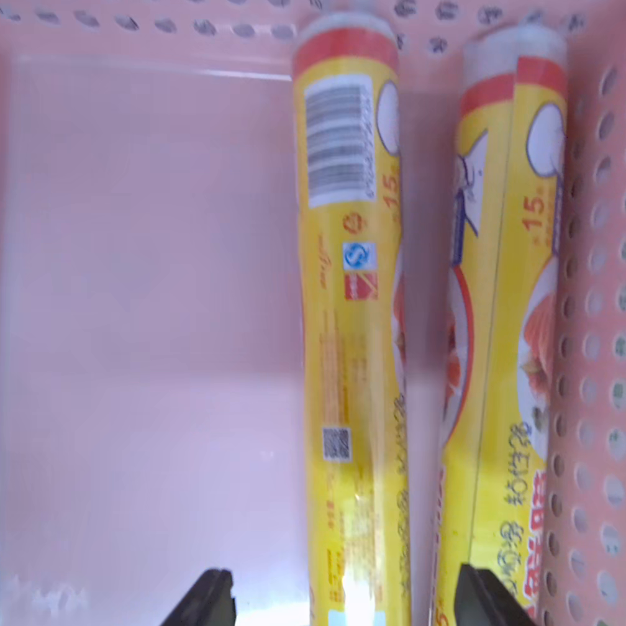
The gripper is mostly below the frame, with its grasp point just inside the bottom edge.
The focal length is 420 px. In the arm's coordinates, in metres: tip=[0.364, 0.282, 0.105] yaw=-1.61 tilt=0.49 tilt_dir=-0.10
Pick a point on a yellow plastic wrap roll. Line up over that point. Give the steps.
Yellow plastic wrap roll: pixel (346, 54)
Going straight down, the gripper lands at: (338, 517)
Error right in the picture ≈ 0.001 m
Error up in the picture ≈ 0.151 m
Picture right, in the arm's axes = (cos(yaw), sin(yaw)) = (cos(-1.61), sin(-1.61)) = (-0.039, -0.999)
Picture up, in the arm's axes = (-sin(yaw), cos(yaw)) = (0.999, -0.039)
Move = error right × picture right + error up × picture up = 0.001 × (-0.039, -0.999) + 0.151 × (0.999, -0.039) = (0.151, -0.007) m
Goal = tip + move = (0.364, 0.282) + (0.151, -0.007) = (0.515, 0.275) m
Length of the move = √(0.151² + (-0.007)²) = 0.151 m
Already lined up (within 0.02 m)? 0.151 ≥ 0.02, so no
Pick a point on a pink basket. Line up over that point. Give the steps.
Pink basket: pixel (28, 275)
Going straight down, the gripper lands at: (338, 517)
Error right in the picture ≈ -0.133 m
Error up in the picture ≈ 0.085 m
Picture right, in the arm's axes = (cos(yaw), sin(yaw)) = (cos(-1.61), sin(-1.61)) = (-0.039, -0.999)
Picture up, in the arm's axes = (-sin(yaw), cos(yaw)) = (0.999, -0.039)
Move = error right × picture right + error up × picture up = -0.133 × (-0.039, -0.999) + 0.085 × (0.999, -0.039) = (0.090, 0.130) m
Goal = tip + move = (0.364, 0.282) + (0.090, 0.130) = (0.454, 0.412) m
Length of the move = √(0.090² + 0.130²) = 0.158 m
Already lined up (within 0.02 m)? 0.158 ≥ 0.02, so no
